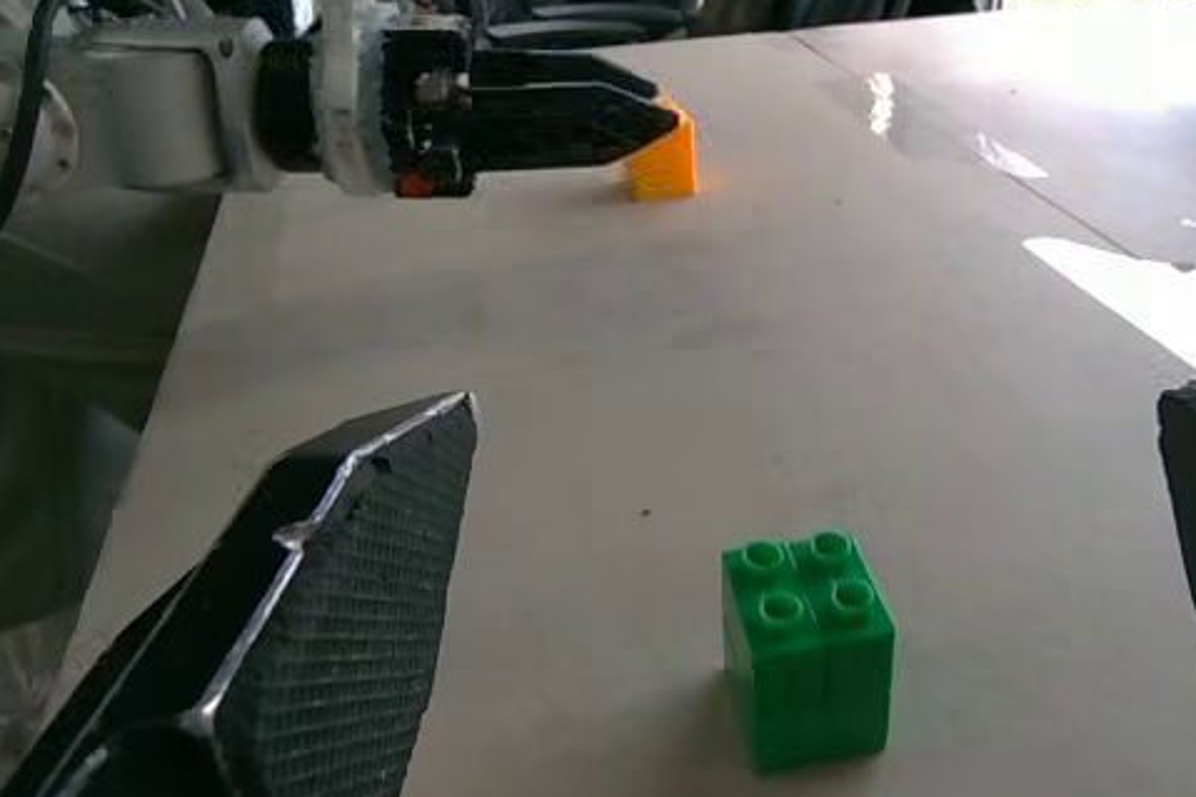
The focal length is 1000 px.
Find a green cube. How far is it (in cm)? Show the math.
Pixel: (810, 633)
Endpoints: (795, 543), (825, 758)
Size in the image = sqrt((825 - 795)**2 + (758 - 543)**2) = 217 px
Physical size ~ 4.6 cm
Depth = focal length * physical size / size in the image = 1000 * 4.6 / 217 = 21.2 cm
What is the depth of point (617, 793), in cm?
20.8
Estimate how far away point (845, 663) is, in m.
0.20
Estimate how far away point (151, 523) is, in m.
0.28
